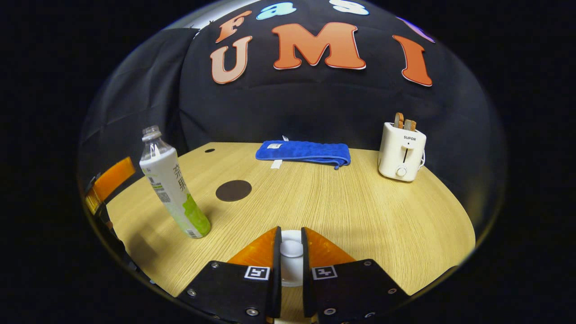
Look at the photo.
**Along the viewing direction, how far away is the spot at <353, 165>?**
That's 47.3 centimetres.

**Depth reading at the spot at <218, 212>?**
Roughly 26.4 centimetres from the viewpoint.

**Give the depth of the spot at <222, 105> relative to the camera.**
It's 67.5 centimetres away.

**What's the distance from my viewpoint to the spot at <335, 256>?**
The camera is 8.5 centimetres from the spot at <335, 256>.

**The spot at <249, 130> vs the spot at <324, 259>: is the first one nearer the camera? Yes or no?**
No

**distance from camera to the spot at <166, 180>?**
That's 12.0 centimetres.

